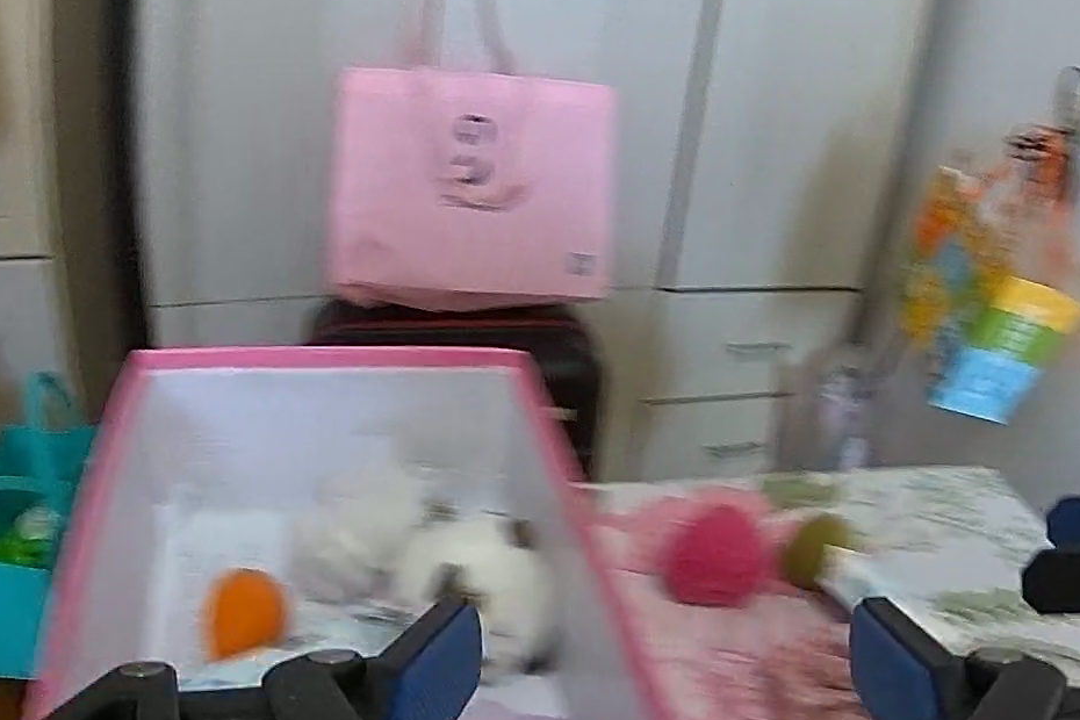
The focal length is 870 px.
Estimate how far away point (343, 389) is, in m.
0.426
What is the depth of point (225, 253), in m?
0.966
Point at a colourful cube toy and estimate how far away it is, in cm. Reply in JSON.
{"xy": [996, 321], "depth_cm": 90.1}
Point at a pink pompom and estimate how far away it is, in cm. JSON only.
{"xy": [714, 555], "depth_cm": 46.0}
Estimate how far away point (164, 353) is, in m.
0.386
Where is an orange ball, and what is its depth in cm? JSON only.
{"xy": [247, 611], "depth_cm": 35.5}
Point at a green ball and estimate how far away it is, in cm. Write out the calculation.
Location: (816, 549)
Edges: (788, 582), (839, 517)
Size in the image = √((839 - 788)² + (582 - 517)²) = 83 px
Real size ≈ 4.8 cm
Depth = focal length × real size / size in the image = 870 × 4.8 / 83 = 50.3 cm
